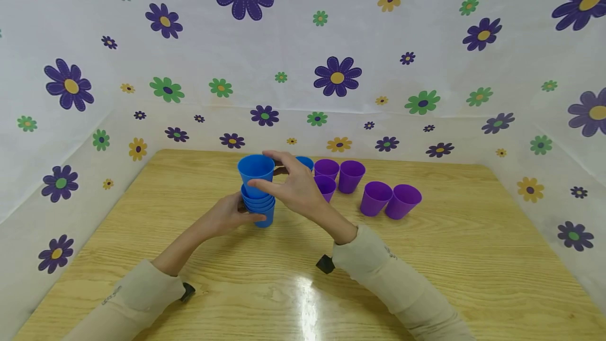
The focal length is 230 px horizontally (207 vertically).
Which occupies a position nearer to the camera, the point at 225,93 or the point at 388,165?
the point at 225,93

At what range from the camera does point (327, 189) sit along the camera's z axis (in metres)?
0.530

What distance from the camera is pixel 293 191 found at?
352 millimetres

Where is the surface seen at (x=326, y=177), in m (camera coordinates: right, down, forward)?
(0.056, 0.017, 0.530)

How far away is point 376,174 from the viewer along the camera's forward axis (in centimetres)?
65.7

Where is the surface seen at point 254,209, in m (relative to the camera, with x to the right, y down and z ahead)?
(-0.092, 0.084, 0.454)

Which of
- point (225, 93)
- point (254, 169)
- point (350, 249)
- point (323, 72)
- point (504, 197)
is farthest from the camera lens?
point (504, 197)

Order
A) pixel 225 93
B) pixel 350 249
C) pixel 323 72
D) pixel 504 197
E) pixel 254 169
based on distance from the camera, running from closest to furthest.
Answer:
1. pixel 350 249
2. pixel 254 169
3. pixel 323 72
4. pixel 225 93
5. pixel 504 197

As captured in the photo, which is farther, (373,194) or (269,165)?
(373,194)

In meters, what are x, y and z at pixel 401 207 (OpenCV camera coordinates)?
(0.219, 0.091, 0.513)

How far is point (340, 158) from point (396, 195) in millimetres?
237

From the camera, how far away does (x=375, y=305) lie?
416 mm

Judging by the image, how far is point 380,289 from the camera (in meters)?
0.346

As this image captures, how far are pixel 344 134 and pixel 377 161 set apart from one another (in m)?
0.147

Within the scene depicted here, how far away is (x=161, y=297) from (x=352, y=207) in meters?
0.417

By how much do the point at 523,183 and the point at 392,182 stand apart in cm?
29.9

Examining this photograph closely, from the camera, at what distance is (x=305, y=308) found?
406mm

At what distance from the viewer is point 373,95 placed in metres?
0.529

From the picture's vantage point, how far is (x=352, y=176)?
57.2cm

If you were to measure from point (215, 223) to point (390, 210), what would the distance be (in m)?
0.373

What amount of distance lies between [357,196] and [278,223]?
213 millimetres

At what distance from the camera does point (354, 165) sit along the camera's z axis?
56.7 centimetres

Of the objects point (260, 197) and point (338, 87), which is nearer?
point (260, 197)
